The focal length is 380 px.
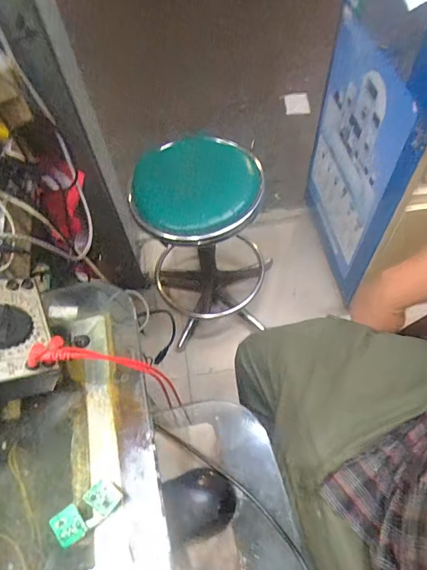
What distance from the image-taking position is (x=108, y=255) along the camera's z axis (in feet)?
4.20

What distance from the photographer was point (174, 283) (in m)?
1.37

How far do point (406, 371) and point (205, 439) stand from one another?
0.940 feet

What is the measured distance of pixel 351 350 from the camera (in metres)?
0.57

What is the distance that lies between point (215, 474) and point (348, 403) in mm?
221

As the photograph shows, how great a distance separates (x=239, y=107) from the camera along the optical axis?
8.607 ft

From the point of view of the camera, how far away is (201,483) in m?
0.40

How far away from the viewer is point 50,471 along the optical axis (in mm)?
414

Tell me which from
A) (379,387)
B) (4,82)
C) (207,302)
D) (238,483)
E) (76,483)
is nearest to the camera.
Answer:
(76,483)

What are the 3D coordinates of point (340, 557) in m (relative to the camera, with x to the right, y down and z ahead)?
(0.140, 0.300, 0.422)

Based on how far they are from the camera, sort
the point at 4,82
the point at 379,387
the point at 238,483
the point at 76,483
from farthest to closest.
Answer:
the point at 4,82 > the point at 379,387 > the point at 238,483 > the point at 76,483

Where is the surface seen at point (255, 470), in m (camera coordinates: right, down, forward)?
(0.047, 0.207, 0.429)

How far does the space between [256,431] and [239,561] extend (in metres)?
0.13

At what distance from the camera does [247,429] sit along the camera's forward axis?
0.46 meters

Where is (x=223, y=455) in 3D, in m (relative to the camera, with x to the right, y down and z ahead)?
(0.011, 0.192, 0.432)

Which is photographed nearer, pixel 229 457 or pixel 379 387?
pixel 229 457

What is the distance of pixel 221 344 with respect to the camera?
1.26 meters

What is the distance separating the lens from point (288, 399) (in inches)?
22.19

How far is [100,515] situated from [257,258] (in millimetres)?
1195

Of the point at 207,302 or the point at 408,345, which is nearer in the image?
the point at 408,345

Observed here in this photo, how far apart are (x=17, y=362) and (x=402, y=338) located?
50.7cm

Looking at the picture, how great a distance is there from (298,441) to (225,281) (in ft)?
2.88

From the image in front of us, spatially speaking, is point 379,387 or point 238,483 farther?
point 379,387
